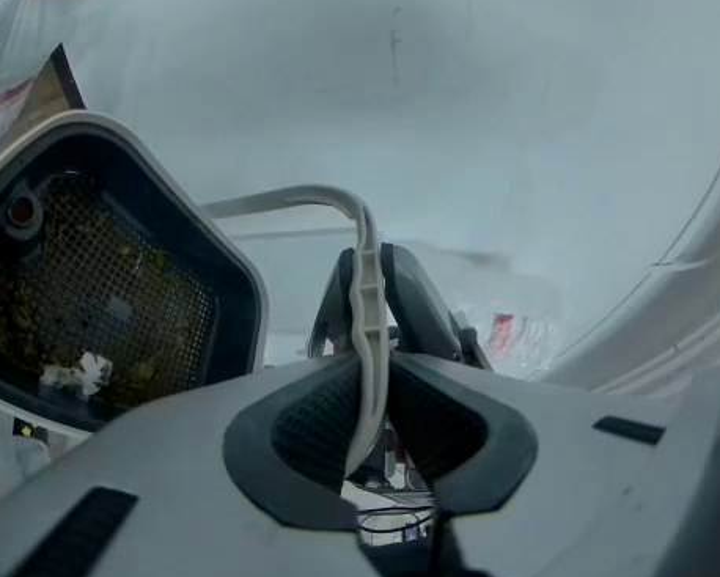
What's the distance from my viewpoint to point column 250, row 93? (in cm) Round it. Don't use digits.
Thirty-five centimetres
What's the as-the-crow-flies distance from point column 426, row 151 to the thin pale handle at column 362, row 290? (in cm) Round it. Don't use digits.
Forty-three centimetres
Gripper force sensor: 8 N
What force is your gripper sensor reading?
The gripper force sensor reads 8 N.
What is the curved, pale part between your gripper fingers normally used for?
It is a handle, normally used for lifting and carrying the container it is attached to.
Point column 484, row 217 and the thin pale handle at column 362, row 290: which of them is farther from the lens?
Point column 484, row 217
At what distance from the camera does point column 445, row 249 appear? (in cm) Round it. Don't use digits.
Sixty-four centimetres
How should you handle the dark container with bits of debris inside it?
Keep it level and move it slowly so the loose debris inside doesn't spill out.
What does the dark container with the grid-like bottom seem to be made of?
It seems to be made of molded plastic.
